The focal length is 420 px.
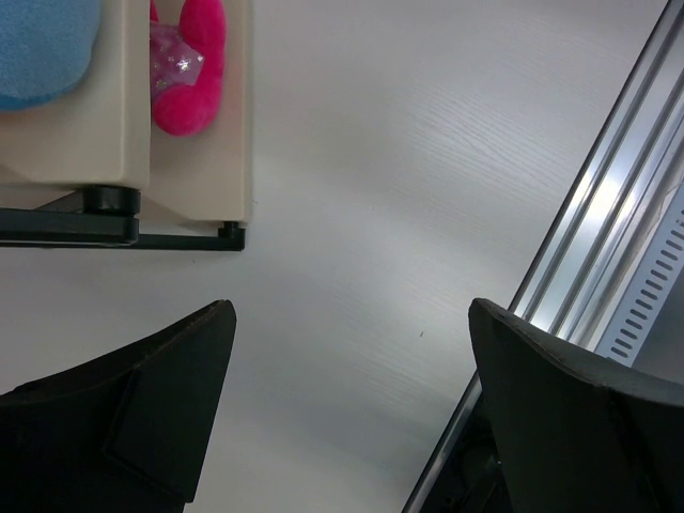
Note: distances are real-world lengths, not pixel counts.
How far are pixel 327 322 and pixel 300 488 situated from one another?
17.1 centimetres

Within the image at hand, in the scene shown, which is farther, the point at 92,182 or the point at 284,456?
the point at 284,456

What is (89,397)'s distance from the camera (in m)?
0.069

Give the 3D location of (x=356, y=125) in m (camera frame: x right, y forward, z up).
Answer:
(0.009, 0.416, 0.131)

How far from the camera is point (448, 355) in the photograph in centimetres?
41.5

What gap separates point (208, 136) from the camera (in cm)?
39.3

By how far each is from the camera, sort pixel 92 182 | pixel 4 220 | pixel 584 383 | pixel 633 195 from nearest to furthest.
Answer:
pixel 584 383, pixel 4 220, pixel 92 182, pixel 633 195

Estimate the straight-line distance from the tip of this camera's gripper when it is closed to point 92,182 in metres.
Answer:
0.133

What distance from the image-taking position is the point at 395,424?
1.363 feet

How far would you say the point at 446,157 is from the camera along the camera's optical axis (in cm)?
41.4

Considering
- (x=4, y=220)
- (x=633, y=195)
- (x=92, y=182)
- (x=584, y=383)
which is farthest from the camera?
(x=633, y=195)

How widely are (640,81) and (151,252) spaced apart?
20.48 inches

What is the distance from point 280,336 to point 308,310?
3.8cm

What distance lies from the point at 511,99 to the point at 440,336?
0.246m

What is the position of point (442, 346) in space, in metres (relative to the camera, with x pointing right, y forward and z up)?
(0.095, 0.415, -0.089)

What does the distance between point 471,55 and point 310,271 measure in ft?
0.886

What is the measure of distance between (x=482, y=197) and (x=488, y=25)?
173mm

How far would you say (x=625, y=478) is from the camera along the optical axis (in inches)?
2.57

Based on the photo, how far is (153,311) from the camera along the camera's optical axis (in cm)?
41.9

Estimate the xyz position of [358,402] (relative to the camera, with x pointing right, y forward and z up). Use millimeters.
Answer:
(11, 416, -145)

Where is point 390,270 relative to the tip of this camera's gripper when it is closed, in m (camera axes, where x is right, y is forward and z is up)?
(0.042, 0.266, 0.006)

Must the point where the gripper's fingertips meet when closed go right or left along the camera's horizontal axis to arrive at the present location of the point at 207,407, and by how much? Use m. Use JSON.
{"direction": "left", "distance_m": 0.042}

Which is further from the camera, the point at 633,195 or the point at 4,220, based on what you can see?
the point at 633,195

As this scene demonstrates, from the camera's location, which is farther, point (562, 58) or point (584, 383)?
point (562, 58)

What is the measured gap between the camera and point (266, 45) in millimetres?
416

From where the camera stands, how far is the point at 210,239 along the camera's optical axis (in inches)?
14.76

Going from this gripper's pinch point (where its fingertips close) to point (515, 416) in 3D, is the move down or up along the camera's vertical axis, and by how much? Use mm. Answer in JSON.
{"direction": "down", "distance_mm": 22}
